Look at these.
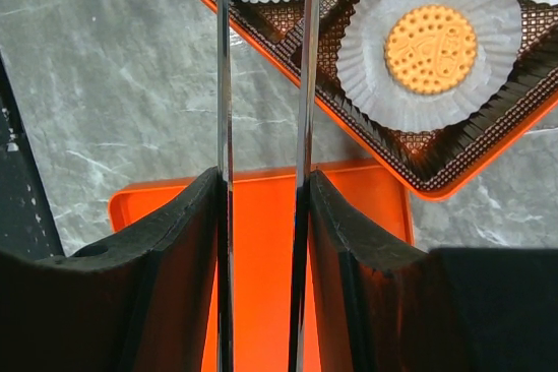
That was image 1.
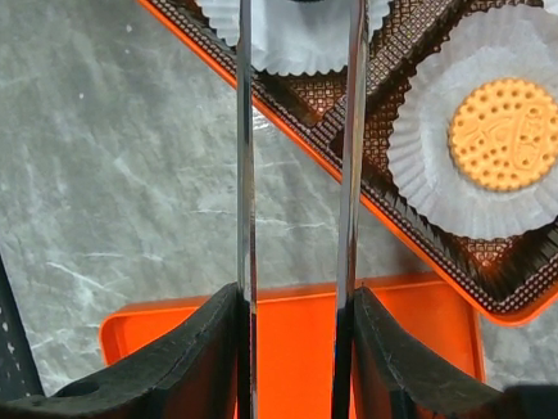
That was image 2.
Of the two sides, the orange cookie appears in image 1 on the right.
